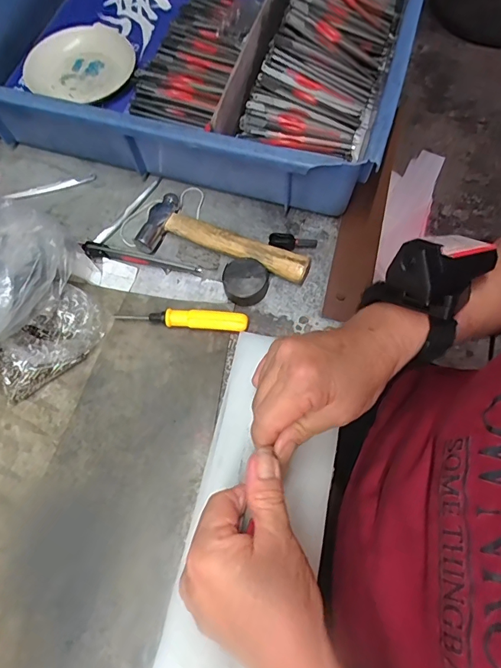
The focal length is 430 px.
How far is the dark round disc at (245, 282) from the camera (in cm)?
38.3
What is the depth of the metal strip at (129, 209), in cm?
42.6
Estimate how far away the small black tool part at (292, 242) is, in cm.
40.2
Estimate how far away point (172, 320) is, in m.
0.364
